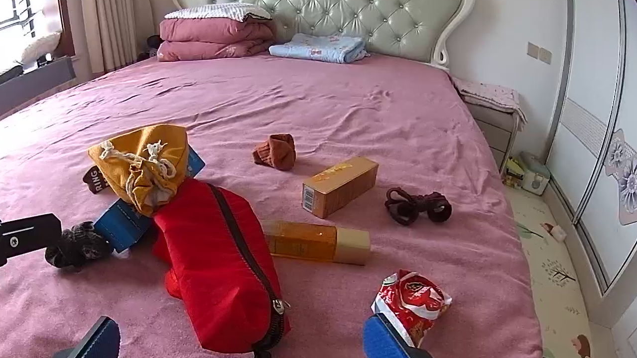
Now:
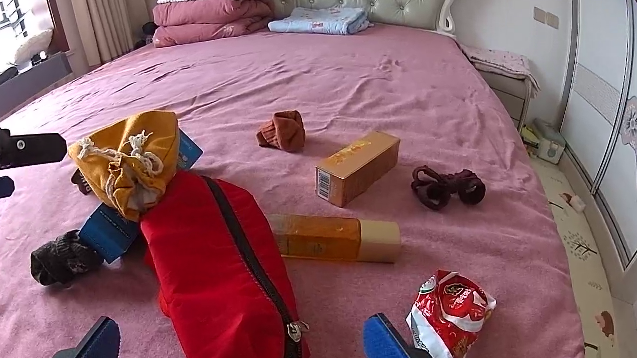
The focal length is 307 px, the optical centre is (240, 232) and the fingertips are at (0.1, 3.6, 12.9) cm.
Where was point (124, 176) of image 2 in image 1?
[144, 177]
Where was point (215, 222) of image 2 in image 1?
[217, 220]
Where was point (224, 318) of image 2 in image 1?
[224, 290]
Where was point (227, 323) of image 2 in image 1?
[226, 294]
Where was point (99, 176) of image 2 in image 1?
[119, 175]
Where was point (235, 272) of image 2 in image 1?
[233, 259]
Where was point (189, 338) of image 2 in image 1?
[194, 305]
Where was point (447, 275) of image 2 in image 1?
[408, 274]
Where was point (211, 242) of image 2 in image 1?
[213, 235]
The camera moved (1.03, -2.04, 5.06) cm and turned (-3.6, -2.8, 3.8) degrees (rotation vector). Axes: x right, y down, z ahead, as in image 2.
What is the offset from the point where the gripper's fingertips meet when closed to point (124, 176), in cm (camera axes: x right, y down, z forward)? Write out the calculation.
Same point in image 1: (144, 177)
Lens distortion: small
Corrected for the turn = (144, 177) rotated by (3.6, 2.8, -3.8) degrees = (155, 164)
Shift in x = 155 − 124 = 31 px
Pixels from centre = 155 − 240 = -85 px
Depth = (focal length × move right − pixels from centre × move ahead) ÷ shift = (307 × 1.03 − (-85) × 5.06) ÷ 31 = (316.21 − (-430.1)) ÷ 31 = 746.31 ÷ 31 = 24.1 cm
Right of the camera ≈ -9.7 cm
Down from the camera ≈ -4.7 cm
Offset = (right, down, depth) − fingertips = (-9.7, -4.7, 24.1) − (0.1, 3.6, 12.9) = (-9.8, -8.3, 11.2) cm
Between the fingers? no
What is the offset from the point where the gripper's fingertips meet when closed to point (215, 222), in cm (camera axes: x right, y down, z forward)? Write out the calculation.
Same point in image 1: (217, 220)
Lens distortion: small
Corrected for the turn = (217, 220) rotated by (3.6, 2.8, -3.8) degrees = (231, 202)
Shift in y = 202 − 222 = -20 px
Pixels from centre = 202 − 232 = -30 px
Depth = (focal length × move down − pixels from centre × move ahead) ÷ shift = (307 × (-2.04) − (-30) × 5.06) ÷ (-20) = (-626.28 − (-151.8)) ÷ (-20) = -474.48 ÷ (-20) = 23.7 cm
Right of the camera = (x − centre x) × depth ÷ focal length = (215 − 240) × 23.7 ÷ 307 = -1.9 cm
Down from the camera = (y − centre y) × depth ÷ focal length = (222 − 232) × 23.7 ÷ 307 = -0.8 cm
Offset = (right, down, depth) − fingertips = (-1.9, -0.8, 23.7) − (0.1, 3.6, 12.9) = (-2.0, -4.4, 10.8) cm
Between the fingers? no
